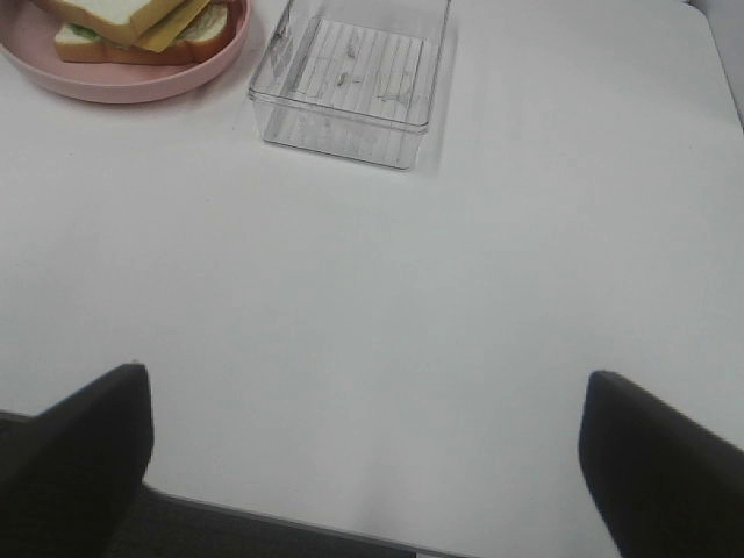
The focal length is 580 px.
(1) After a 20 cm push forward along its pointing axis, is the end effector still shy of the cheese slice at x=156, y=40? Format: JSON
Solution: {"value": true}
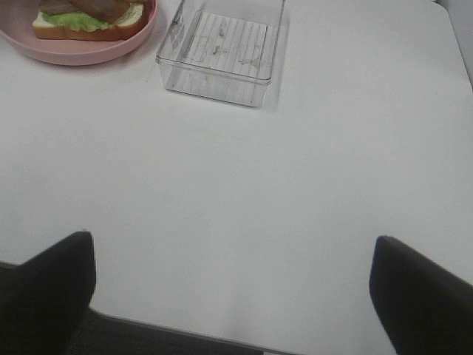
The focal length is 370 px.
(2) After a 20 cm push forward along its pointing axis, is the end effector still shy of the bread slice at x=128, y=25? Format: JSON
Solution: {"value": true}
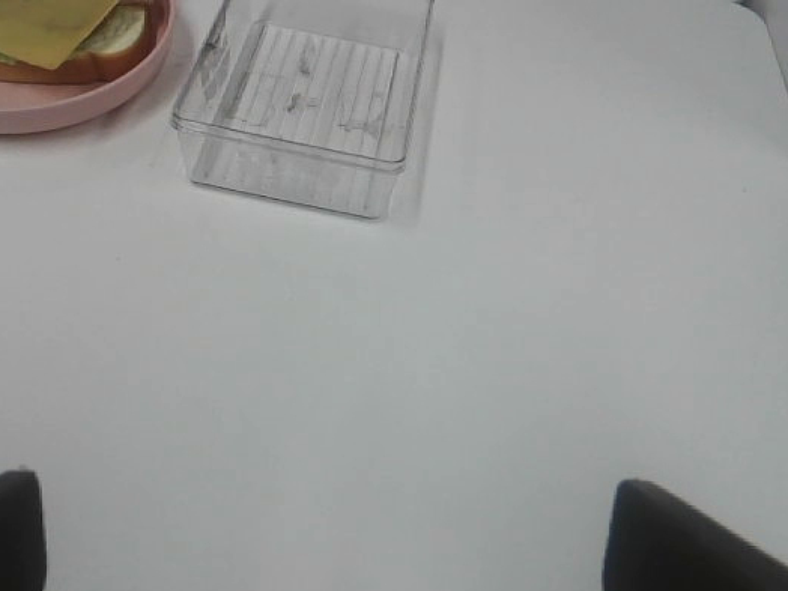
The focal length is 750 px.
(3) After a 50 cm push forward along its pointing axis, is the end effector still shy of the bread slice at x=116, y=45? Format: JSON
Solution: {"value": false}
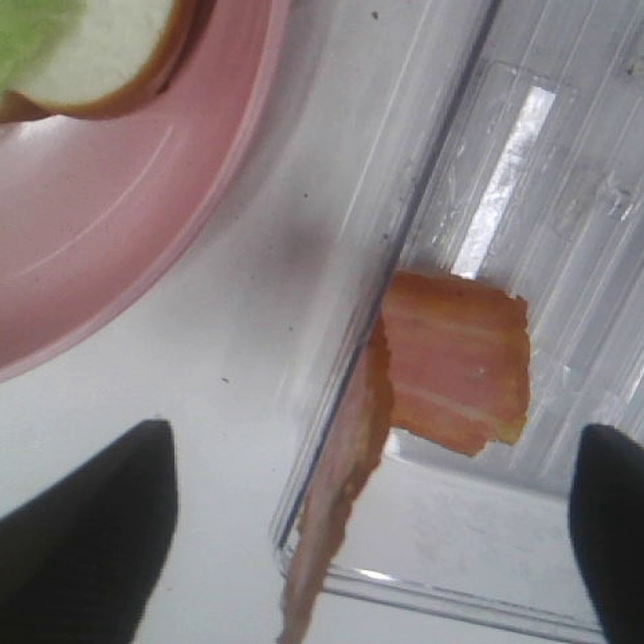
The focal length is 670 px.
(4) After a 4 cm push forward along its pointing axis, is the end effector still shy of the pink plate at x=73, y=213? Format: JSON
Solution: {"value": true}
